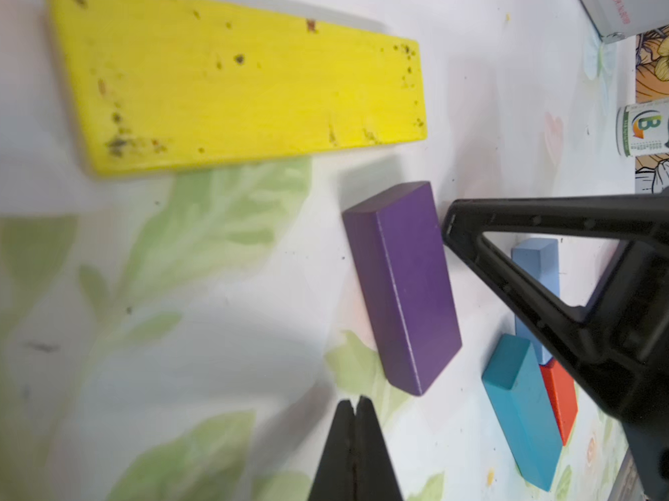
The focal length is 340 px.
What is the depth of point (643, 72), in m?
0.464
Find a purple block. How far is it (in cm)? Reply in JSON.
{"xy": [393, 232], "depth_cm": 10.1}
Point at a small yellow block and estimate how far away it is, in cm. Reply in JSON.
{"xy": [204, 82], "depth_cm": 6.4}
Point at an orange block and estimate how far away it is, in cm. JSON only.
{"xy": [560, 385], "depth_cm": 20.3}
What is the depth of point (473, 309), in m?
0.161
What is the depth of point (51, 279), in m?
0.060
